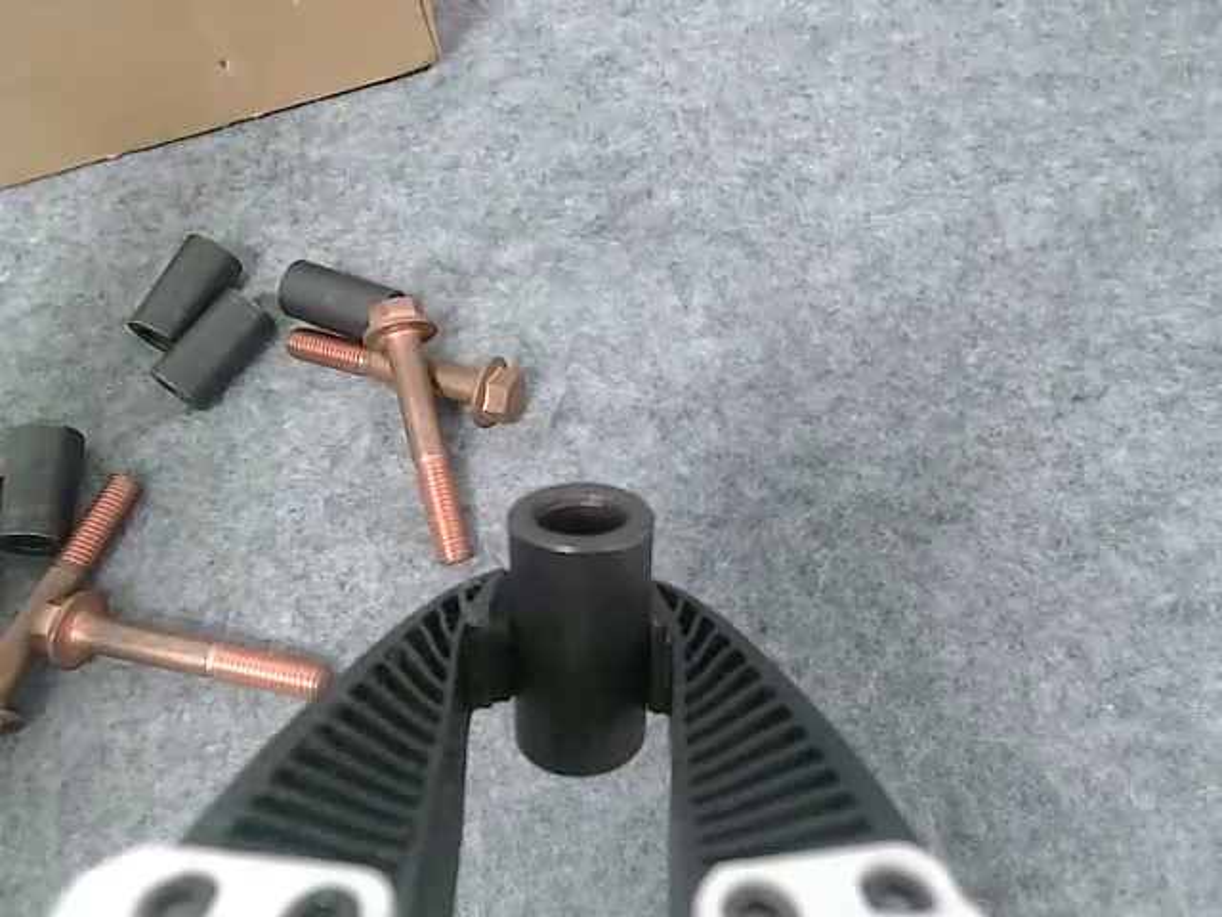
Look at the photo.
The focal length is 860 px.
<question>Grasp planning: width of the upright black sleeve located at column 579, row 543?</question>
<answer>21 mm</answer>
<question>Estimate how far from the lens the upright black sleeve located at column 579, row 543 is.
(A) 72 mm (B) 115 mm (C) 185 mm</question>
<answer>B</answer>
<question>Report the longest visible dimension of the upright black sleeve located at column 579, row 543.
(A) 22 mm (B) 87 mm (C) 174 mm (D) 43 mm</question>
<answer>D</answer>
